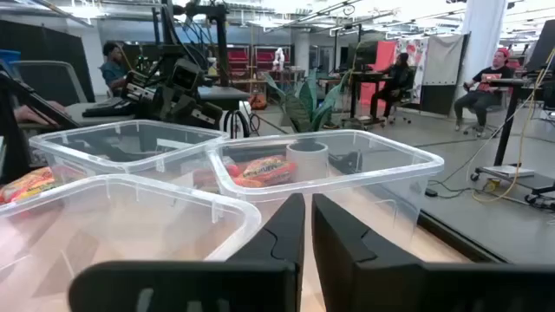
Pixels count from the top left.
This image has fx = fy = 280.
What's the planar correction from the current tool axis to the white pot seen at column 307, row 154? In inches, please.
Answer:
1.3 inches to the right / 4.0 inches down
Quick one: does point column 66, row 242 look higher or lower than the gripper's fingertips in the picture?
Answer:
lower
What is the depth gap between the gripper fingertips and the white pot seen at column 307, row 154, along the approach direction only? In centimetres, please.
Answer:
approx. 33.8 centimetres
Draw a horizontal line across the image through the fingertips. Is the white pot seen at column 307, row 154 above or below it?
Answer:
above
